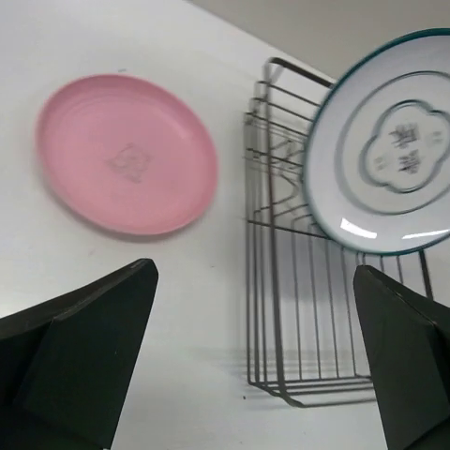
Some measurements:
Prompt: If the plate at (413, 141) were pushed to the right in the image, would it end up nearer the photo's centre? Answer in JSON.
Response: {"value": "no"}

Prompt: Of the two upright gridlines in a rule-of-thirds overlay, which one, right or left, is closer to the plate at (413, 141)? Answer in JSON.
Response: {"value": "right"}

